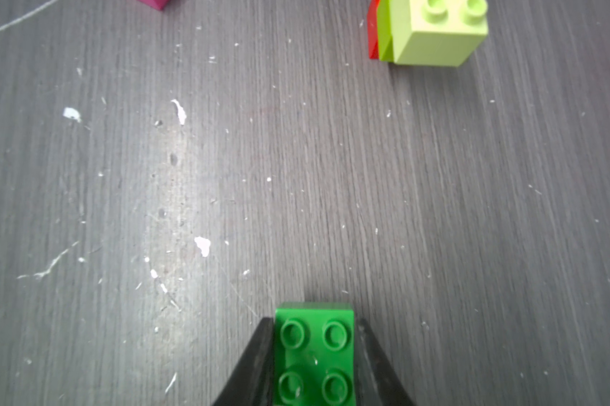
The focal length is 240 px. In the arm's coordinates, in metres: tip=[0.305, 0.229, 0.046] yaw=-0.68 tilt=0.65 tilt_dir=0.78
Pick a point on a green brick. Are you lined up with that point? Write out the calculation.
Green brick: at (314, 327)
Going straight down, the gripper lands at: (324, 330)
Gap right in the image ≈ -0.003 m
Gap up in the image ≈ 0.002 m
Image right, in the arm's axes = (cos(yaw), sin(yaw)) = (cos(-0.68), sin(-0.68)) = (0.778, -0.629)
Image up, in the arm's axes = (-sin(yaw), cos(yaw)) = (0.629, 0.778)
Move = gap right · image right + gap up · image up = -0.003 · (0.778, -0.629) + 0.002 · (0.629, 0.778) = (-0.001, 0.003) m
Target = tip + move = (0.305, 0.229) + (-0.001, 0.003) = (0.304, 0.232) m
Length of the move = √((-0.001)² + 0.003²) = 0.003 m
Lined up (within 0.02 m)? 0.003 < 0.02, so yes
